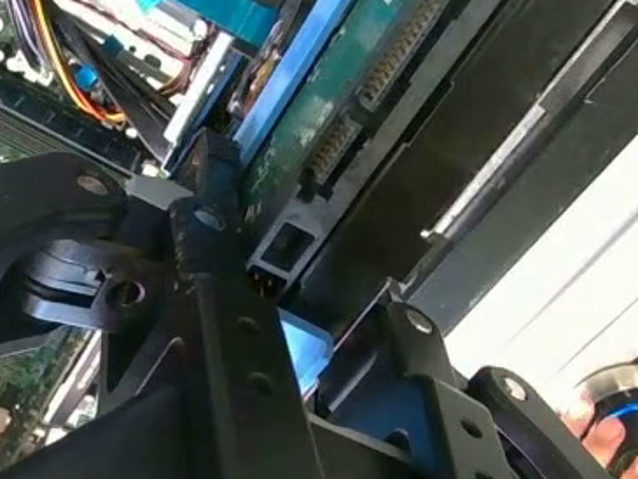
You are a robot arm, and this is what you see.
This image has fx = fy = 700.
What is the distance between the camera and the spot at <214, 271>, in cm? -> The spot at <214, 271> sits about 10.6 cm away.
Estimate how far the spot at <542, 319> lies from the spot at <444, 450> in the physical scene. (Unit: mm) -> approx 368 mm
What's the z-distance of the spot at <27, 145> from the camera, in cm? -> About 34.1 cm.
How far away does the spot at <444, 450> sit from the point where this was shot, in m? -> The camera is 0.092 m from the spot at <444, 450>.
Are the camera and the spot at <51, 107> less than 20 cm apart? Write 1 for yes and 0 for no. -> 0
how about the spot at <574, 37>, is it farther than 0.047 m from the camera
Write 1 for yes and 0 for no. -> 1
